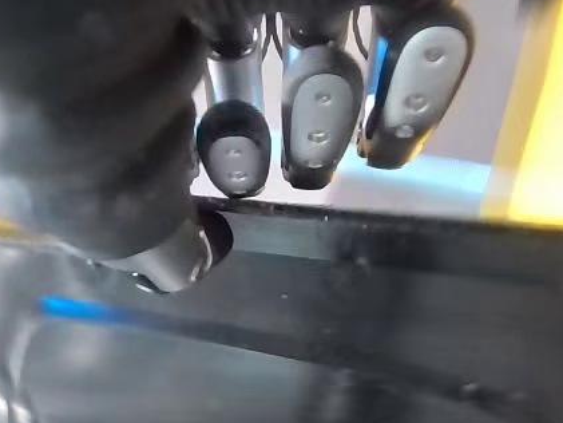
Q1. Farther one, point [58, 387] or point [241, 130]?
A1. Point [58, 387].

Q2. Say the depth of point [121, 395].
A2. About 17.4 centimeters.

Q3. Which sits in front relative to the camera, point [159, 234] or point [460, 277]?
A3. Point [159, 234].

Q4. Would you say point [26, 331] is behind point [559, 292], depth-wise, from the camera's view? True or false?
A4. True.

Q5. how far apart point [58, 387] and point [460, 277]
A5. About 17.6 centimeters.

